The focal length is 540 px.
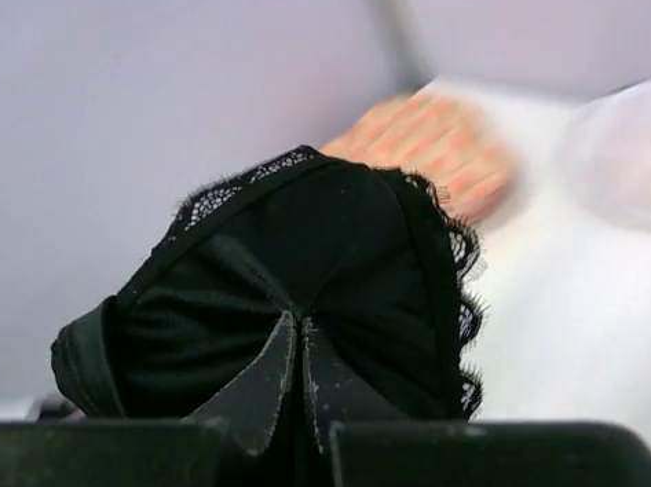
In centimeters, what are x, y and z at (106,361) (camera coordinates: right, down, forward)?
(-6.2, 3.3, 15.0)

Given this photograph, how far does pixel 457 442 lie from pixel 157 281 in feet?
0.453

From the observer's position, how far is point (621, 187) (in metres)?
0.606

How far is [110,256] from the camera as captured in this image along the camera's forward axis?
0.764 meters

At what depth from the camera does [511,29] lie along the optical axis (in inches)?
30.54

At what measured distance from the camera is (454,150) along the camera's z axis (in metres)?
0.729

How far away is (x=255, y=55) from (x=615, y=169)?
1.664 feet

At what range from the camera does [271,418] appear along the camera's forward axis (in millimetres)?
78

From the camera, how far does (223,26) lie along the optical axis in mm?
751

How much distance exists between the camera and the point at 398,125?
803 mm

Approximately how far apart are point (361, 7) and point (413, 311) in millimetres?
833

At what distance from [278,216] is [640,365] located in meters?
0.464

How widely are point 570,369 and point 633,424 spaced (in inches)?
2.79

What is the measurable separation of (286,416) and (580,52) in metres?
0.779

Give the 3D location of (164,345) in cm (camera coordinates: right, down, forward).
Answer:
(-4.7, 3.0, 15.5)

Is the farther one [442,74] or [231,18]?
[442,74]

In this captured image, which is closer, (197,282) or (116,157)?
(197,282)

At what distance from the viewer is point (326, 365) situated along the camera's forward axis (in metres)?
0.104

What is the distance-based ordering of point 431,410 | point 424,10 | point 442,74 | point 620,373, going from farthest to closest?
1. point 442,74
2. point 424,10
3. point 620,373
4. point 431,410

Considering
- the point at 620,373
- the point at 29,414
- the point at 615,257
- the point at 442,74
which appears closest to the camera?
the point at 29,414

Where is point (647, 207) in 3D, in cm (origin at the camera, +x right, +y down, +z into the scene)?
(34.6, -3.9, 58.7)

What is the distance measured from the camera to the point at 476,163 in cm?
69.3

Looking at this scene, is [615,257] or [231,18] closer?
[615,257]
